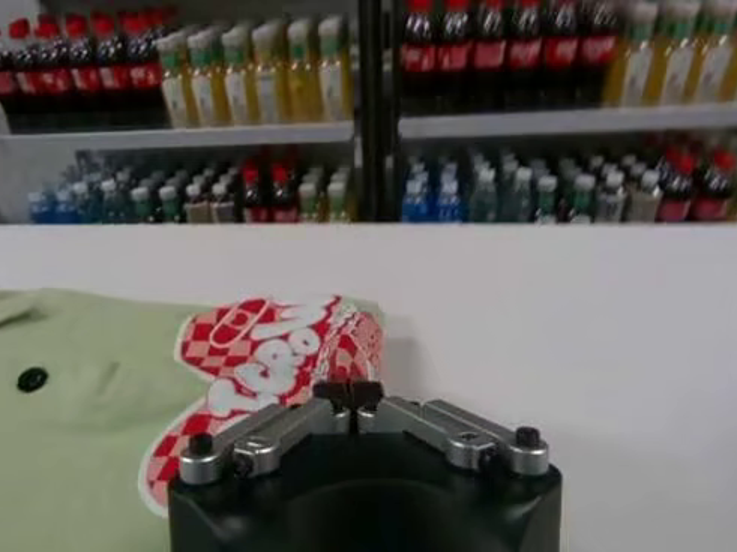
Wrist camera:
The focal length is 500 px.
> Estimate the camera's range to point (x=691, y=209). Give it in metres.
1.140 m
> How much depth separates point (x=622, y=495) from point (x=415, y=296), in metres?
0.132 m
> If you measured straight from point (x=155, y=315) to point (x=242, y=242) with a ruler, what would you get, in metres?
0.115 m
> More than 3 m between the camera and point (x=680, y=191)? Write 1 for yes and 0 for no.
0
> Of point (x=242, y=242) and point (x=132, y=117), which lies nearer to the camera?
Point (x=242, y=242)
> Give an estimate of the distance between point (x=622, y=495) and point (x=691, y=209). Give it in metres.
1.136 m
